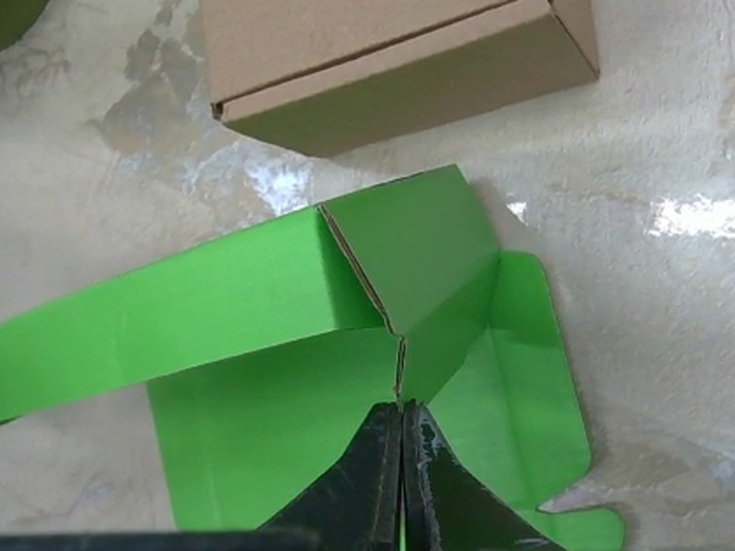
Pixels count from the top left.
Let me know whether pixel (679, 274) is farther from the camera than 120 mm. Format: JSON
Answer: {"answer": true}
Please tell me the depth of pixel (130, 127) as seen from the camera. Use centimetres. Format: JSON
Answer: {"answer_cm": 27.5}
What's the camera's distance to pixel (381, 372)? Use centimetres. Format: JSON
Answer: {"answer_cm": 22.0}
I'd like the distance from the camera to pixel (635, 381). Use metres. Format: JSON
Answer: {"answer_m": 0.180}
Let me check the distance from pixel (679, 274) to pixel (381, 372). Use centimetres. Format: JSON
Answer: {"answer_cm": 9.4}
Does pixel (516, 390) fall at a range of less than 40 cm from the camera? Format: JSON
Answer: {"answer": true}
